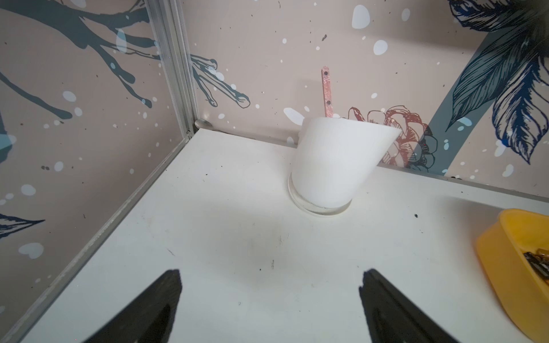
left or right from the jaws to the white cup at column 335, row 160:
right
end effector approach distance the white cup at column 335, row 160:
0.166 metres
